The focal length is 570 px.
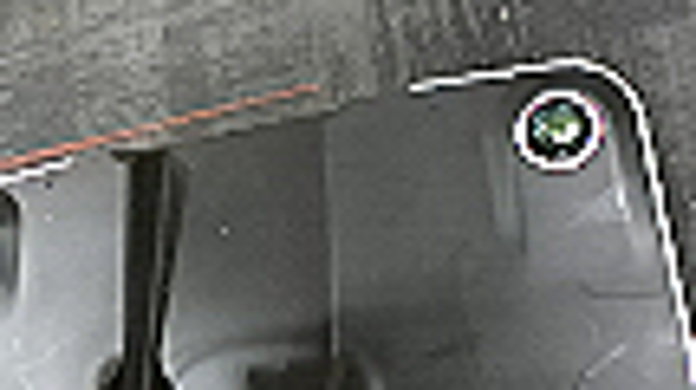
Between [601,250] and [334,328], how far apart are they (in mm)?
192

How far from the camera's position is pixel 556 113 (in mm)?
379

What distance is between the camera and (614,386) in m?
0.35

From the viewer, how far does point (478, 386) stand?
0.38 metres

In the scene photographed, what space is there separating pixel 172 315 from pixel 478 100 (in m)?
0.32

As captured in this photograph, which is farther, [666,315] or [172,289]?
[172,289]

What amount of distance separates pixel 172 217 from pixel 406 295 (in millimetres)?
251

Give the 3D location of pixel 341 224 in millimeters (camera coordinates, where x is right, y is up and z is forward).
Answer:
(-5, -22, 433)

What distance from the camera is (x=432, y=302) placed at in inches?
15.65

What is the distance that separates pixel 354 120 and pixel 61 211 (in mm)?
296

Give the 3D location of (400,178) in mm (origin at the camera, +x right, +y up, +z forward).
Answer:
(39, 12, 425)

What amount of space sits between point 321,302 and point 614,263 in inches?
8.62

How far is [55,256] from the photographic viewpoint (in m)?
0.53

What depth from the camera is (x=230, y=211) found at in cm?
51.6

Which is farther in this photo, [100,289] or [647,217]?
[100,289]

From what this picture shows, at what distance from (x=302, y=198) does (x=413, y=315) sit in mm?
151

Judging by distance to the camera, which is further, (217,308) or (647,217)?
(217,308)

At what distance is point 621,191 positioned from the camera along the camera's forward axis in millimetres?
368

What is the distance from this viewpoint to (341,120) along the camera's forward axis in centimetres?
45.7

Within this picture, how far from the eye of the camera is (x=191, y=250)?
518 mm

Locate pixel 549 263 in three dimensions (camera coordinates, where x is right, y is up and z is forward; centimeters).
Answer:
(13.4, -4.6, 37.5)
